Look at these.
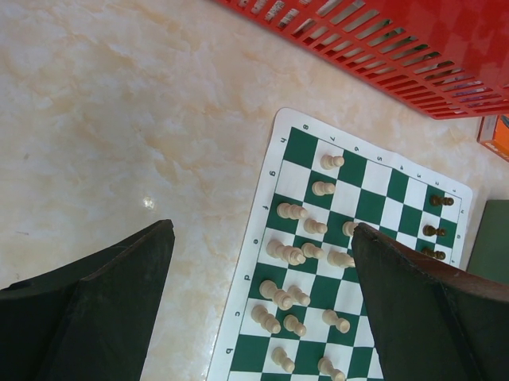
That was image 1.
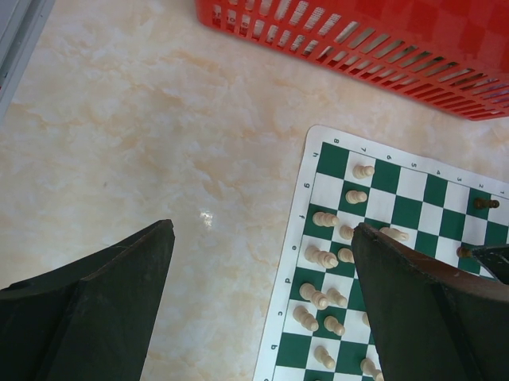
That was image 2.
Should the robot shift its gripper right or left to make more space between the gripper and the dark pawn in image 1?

left

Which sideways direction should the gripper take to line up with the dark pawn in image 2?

right

